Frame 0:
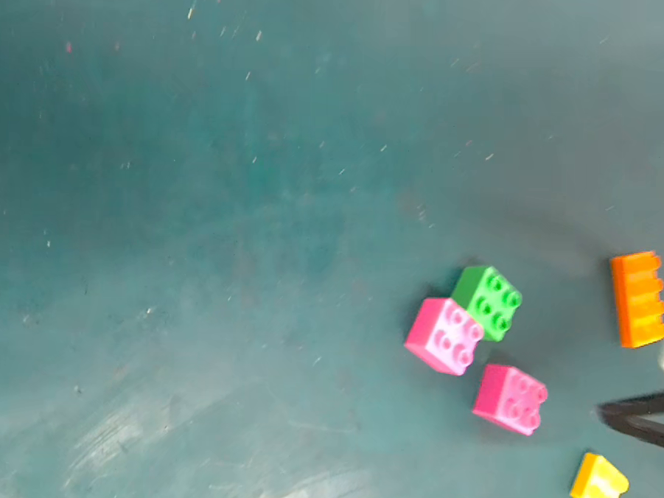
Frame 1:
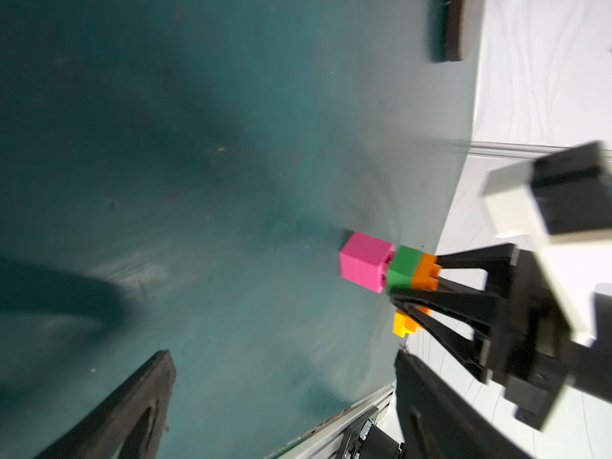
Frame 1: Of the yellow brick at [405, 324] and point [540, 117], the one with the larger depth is point [540, 117].
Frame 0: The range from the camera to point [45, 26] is 22.0 centimetres.
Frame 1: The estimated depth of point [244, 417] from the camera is 17.4 centimetres.
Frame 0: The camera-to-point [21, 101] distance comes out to 21.1 centimetres.
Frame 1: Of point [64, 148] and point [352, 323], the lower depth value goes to point [64, 148].
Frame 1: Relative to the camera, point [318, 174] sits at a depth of 17.5 centimetres.
